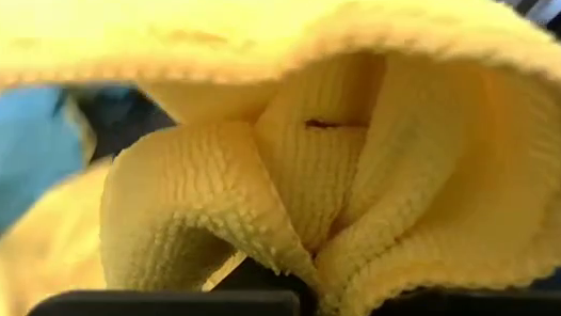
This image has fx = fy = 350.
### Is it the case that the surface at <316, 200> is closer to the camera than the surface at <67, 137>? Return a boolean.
true

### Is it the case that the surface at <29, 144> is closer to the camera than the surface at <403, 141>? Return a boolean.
false

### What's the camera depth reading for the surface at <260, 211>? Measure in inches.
roughly 2.5 inches

